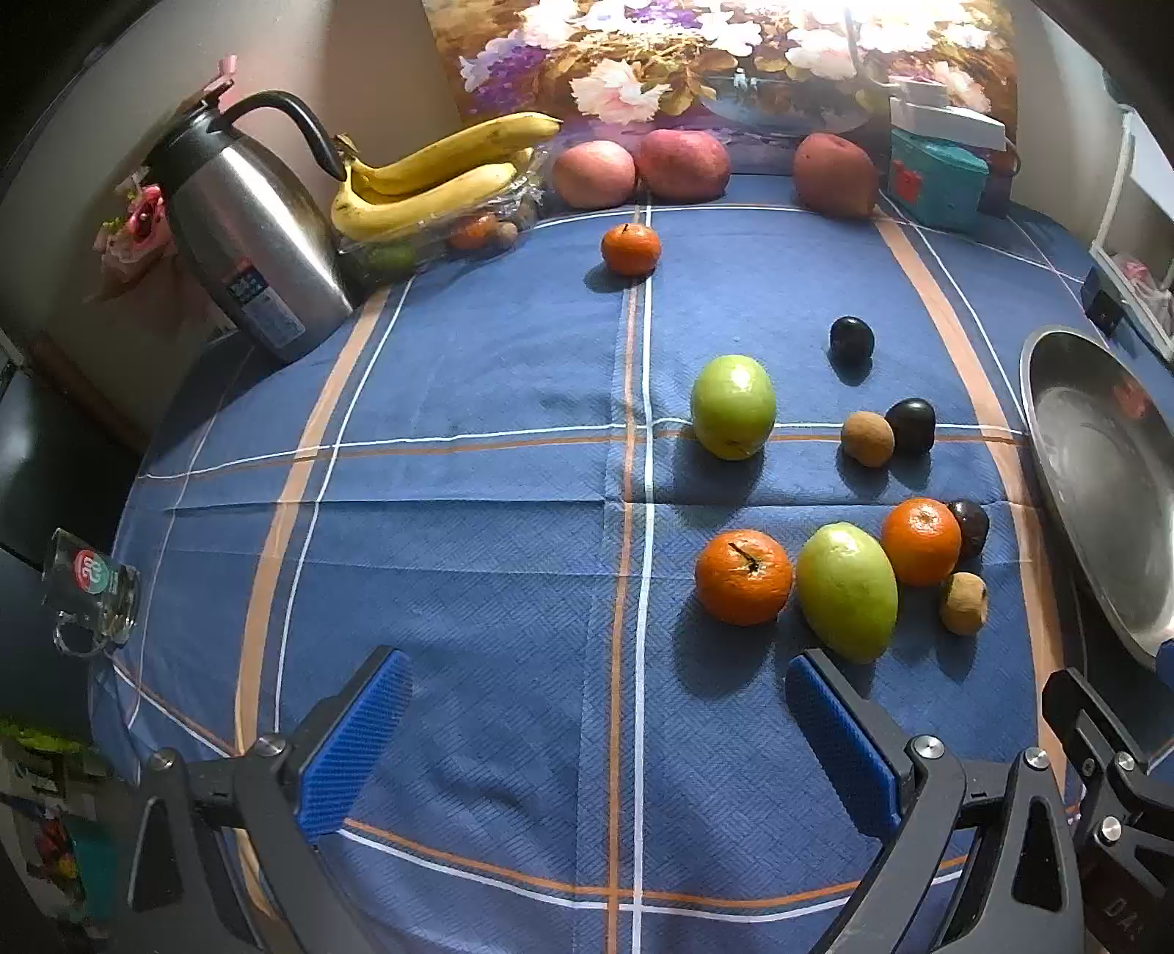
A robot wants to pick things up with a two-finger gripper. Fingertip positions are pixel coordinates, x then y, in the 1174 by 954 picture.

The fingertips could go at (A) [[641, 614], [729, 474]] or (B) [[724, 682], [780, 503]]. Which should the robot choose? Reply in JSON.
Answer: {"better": "B", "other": "slips"}

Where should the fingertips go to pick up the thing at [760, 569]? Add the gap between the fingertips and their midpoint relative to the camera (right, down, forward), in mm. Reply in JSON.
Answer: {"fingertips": [[773, 663], [814, 512]], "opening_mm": 65, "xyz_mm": [80, 27, 163]}

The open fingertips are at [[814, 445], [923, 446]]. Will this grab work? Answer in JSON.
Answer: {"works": false, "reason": "blocked"}

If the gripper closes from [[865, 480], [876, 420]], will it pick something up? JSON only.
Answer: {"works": false, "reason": "blocked"}

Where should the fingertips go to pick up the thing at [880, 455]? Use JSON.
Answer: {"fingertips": [[839, 407], [889, 489]]}

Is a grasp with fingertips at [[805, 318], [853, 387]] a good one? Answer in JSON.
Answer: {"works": false, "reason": "slips"}

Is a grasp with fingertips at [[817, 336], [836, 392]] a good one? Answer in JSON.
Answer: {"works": false, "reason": "slips"}

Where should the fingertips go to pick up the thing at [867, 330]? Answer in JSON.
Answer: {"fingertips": [[802, 357], [893, 340]]}

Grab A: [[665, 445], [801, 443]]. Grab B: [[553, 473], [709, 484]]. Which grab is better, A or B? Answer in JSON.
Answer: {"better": "A", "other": "misses"}

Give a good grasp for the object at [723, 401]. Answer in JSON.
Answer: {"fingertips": [[669, 412], [795, 427]]}

